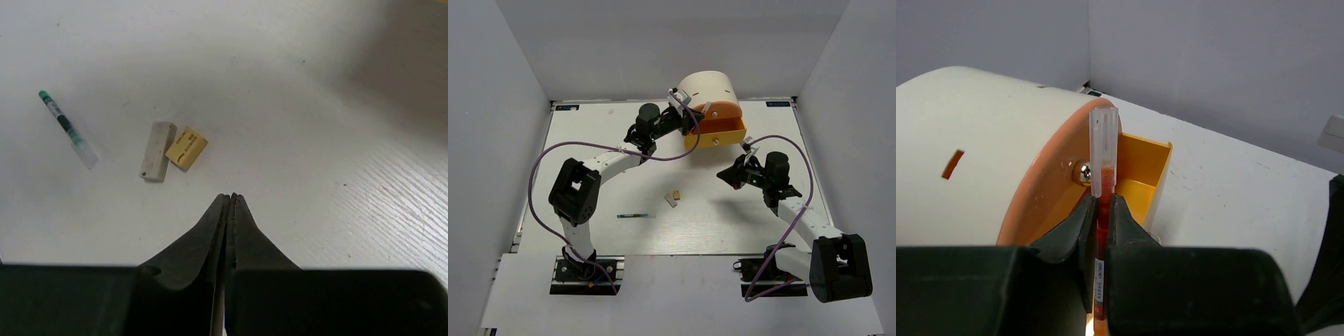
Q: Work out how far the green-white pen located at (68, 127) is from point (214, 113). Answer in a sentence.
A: As the crow flies, the green-white pen located at (68, 127) to point (214, 113) is 17.3cm.
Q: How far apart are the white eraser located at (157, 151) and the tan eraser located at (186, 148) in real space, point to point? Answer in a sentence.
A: Between the white eraser located at (157, 151) and the tan eraser located at (186, 148), the distance is 3.0cm.
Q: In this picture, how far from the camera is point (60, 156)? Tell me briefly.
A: The estimated depth of point (60, 156) from the camera is 40.4cm.
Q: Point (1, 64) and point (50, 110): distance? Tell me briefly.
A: The real-world distance between point (1, 64) and point (50, 110) is approximately 16.3cm.
